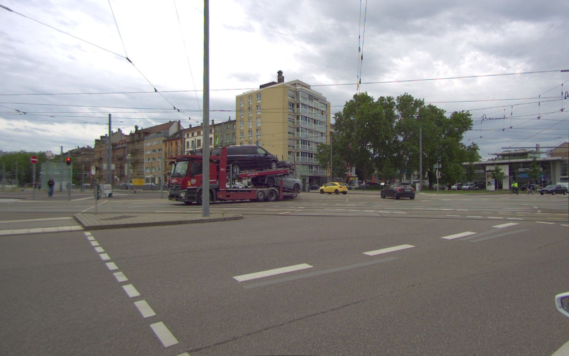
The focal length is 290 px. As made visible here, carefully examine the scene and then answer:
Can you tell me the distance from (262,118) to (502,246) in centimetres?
6433

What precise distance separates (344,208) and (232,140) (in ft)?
210

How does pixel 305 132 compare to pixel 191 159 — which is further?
pixel 305 132

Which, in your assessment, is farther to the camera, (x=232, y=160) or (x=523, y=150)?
(x=523, y=150)

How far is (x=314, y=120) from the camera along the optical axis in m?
72.4

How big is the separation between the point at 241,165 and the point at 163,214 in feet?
35.7

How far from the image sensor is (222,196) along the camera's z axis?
18.9 metres

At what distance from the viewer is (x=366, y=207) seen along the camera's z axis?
13.9 metres

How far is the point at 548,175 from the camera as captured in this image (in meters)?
70.6

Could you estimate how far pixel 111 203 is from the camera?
15.6 metres

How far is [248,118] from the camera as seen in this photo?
71.6 meters

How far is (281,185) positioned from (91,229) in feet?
51.3

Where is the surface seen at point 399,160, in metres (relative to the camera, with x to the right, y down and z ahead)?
(25.16, -4.18, 64.94)

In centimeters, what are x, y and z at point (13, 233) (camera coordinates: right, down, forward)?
(-636, 119, 680)

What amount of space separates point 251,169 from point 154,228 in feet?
41.2

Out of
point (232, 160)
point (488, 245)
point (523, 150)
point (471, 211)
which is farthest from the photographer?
point (523, 150)

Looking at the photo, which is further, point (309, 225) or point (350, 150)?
point (350, 150)

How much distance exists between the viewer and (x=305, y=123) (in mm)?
69307

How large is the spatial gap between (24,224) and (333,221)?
876cm

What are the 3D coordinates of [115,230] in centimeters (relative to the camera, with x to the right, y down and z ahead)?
(-441, 124, 750)

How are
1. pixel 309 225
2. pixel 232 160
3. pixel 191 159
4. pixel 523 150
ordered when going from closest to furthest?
pixel 309 225
pixel 191 159
pixel 232 160
pixel 523 150

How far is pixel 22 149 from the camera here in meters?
21.5

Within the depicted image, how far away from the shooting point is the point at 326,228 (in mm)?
8225
